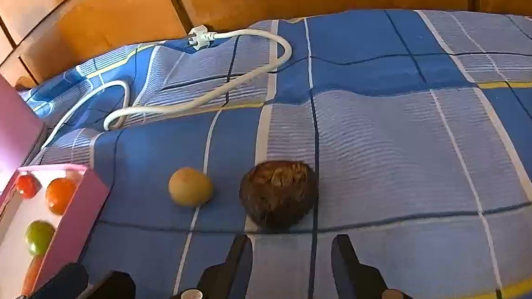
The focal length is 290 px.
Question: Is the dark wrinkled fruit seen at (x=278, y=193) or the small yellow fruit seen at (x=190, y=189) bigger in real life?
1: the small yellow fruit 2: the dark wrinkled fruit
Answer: 2

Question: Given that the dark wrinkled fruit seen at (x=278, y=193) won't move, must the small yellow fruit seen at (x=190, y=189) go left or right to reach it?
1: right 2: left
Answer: 1

